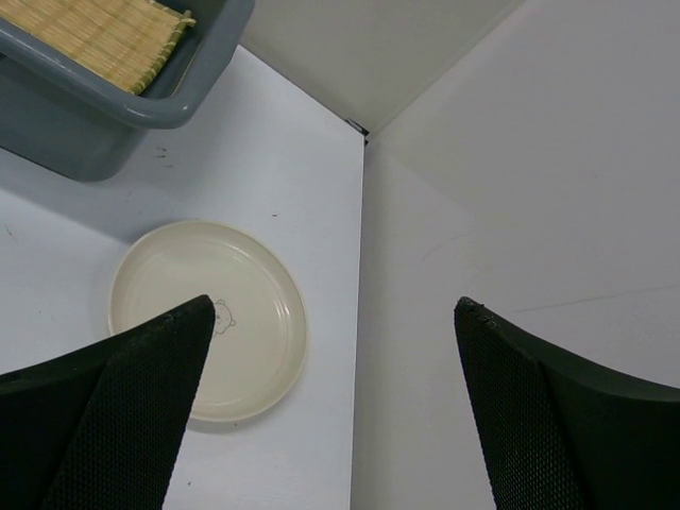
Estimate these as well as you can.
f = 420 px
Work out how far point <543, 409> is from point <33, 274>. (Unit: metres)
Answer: 0.380
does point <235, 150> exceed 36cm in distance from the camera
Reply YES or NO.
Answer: YES.
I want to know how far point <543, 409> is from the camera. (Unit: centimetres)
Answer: 8.1
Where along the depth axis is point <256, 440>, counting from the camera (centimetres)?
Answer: 38.5
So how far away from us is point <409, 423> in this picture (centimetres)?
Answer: 43.5
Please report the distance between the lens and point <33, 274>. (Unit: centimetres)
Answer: 32.8
